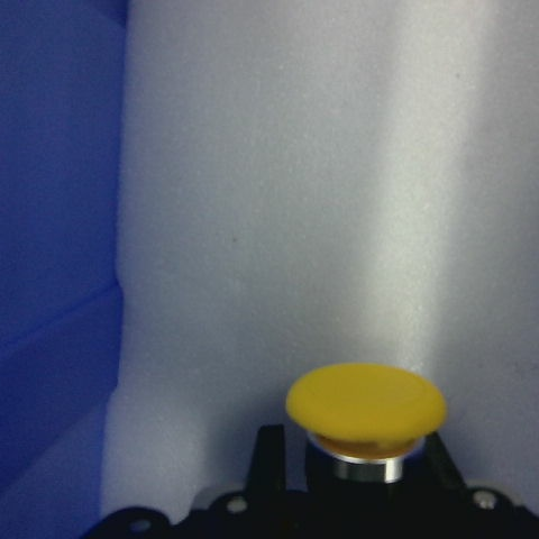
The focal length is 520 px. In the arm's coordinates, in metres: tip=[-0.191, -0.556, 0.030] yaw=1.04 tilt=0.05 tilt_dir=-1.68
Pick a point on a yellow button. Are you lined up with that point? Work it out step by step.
Yellow button: pixel (366, 409)
Spot straight below the gripper: (345, 430)
Offset right in the image ≈ 0.006 m
Offset up in the image ≈ 0.019 m
Image right, in the arm's axes = (cos(yaw), sin(yaw)) = (cos(1.04), sin(1.04)) = (0.506, 0.862)
Image up, in the arm's axes = (-sin(yaw), cos(yaw)) = (-0.862, 0.506)
Move = offset right · image right + offset up · image up = 0.006 · (0.506, 0.862) + 0.019 · (-0.862, 0.506) = (-0.013, 0.015) m
Target = tip + move = (-0.191, -0.556) + (-0.013, 0.015) = (-0.204, -0.541) m
Length of the move = √((-0.013)² + 0.015²) = 0.01985 m
Lined up (within 0.02 m)? 0.01985 < 0.02, so yes
